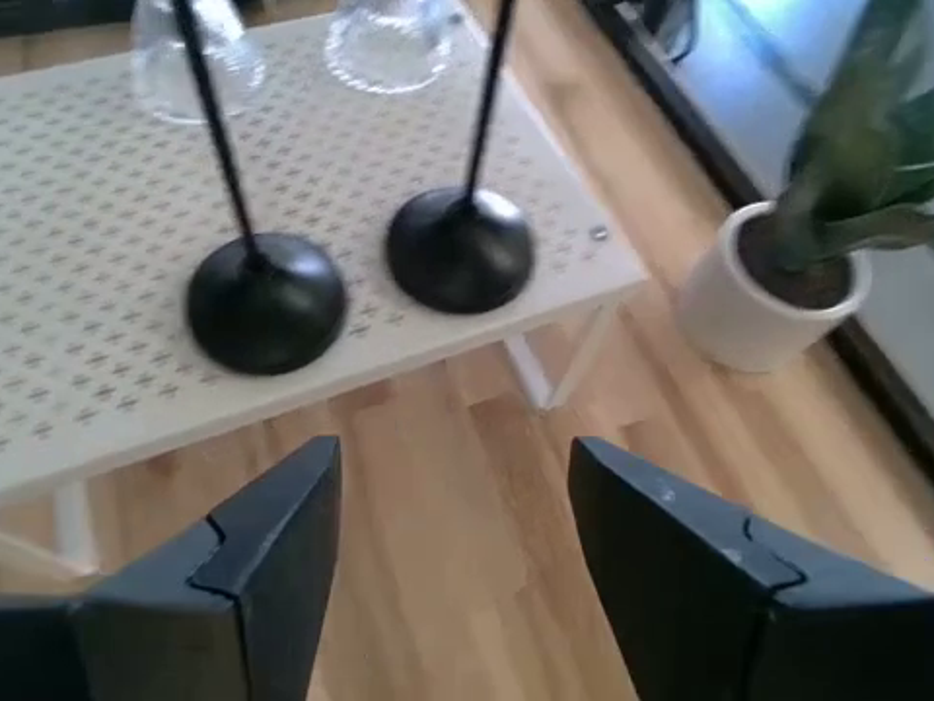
- fingers to the black candle stick holder seen at (267,295) forward along the tool axis: 15 cm
- the black candle stick holder seen at (267,295) L-R distance from jaws: 7 cm to the left
